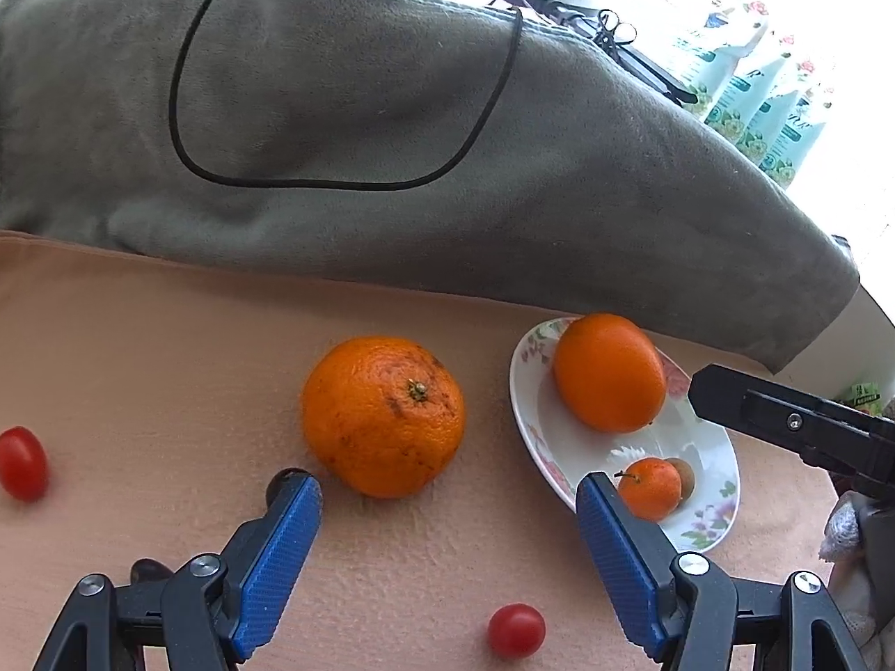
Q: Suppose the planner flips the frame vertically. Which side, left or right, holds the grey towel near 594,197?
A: right
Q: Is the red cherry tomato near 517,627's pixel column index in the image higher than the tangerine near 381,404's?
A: yes
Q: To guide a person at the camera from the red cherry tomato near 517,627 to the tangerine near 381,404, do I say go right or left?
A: left
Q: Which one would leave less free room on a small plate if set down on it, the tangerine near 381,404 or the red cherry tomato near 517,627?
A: the tangerine
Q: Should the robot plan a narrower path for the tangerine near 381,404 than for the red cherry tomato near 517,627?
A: no
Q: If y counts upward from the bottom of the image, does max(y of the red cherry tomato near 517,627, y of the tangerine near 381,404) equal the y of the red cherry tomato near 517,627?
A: no
